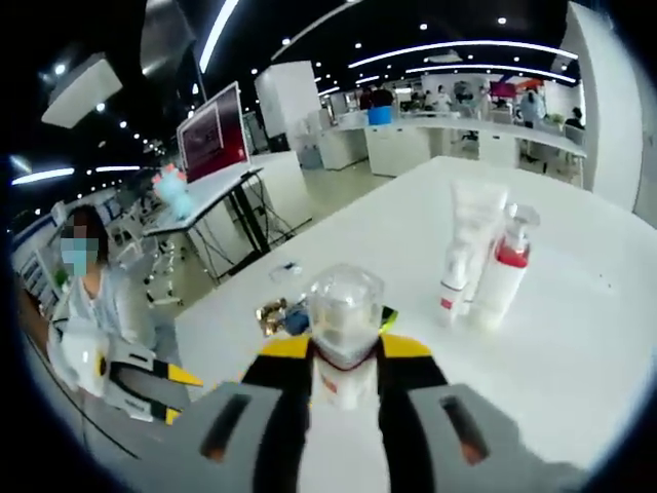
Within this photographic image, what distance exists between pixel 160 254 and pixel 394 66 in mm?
6600

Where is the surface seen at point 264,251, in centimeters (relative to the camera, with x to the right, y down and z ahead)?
(-30.3, 4.1, 78.8)

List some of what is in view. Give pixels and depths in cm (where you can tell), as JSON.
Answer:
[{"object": "seated person", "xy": [87, 298]}, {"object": "white tube", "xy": [468, 238], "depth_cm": 19.0}, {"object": "white bottle", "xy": [344, 318], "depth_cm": 8.5}, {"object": "spray bottle", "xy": [503, 275], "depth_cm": 16.3}]

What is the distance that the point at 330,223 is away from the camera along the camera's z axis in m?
0.546

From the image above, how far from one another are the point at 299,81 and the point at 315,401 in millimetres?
5000

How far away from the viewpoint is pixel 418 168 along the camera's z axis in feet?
2.578

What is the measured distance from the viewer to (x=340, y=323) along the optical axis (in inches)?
3.41

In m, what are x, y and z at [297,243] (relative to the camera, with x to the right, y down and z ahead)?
(-0.108, 0.008, 0.498)

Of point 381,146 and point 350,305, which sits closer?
point 350,305

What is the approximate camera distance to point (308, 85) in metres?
3.727

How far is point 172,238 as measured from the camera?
8.531 ft

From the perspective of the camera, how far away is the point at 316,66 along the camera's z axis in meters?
3.997

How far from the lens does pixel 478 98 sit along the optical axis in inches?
130.53

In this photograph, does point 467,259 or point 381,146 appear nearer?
point 467,259

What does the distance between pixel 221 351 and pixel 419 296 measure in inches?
12.93

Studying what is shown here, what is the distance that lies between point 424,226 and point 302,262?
27.3cm

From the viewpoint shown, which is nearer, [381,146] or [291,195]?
[291,195]

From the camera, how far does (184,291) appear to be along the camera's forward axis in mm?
1672
